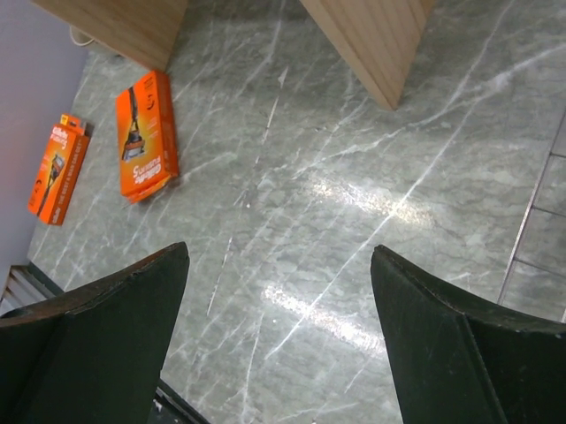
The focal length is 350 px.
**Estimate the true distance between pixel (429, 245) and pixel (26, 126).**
Approx. 754 millimeters

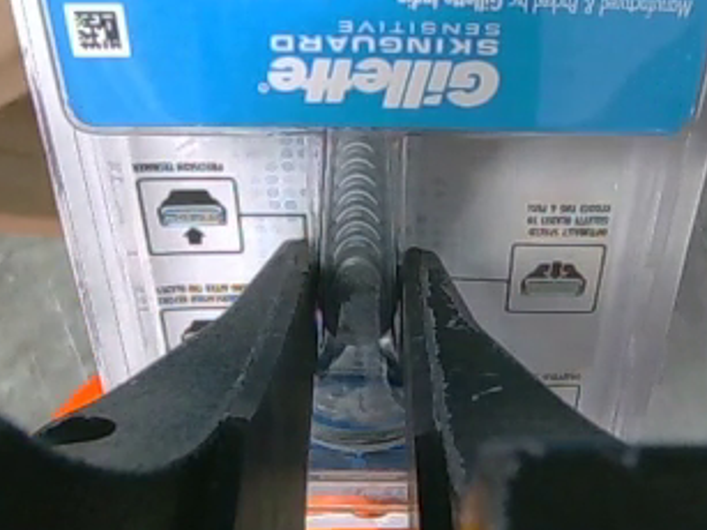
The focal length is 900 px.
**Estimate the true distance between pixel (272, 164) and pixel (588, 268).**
Approx. 56 millimeters

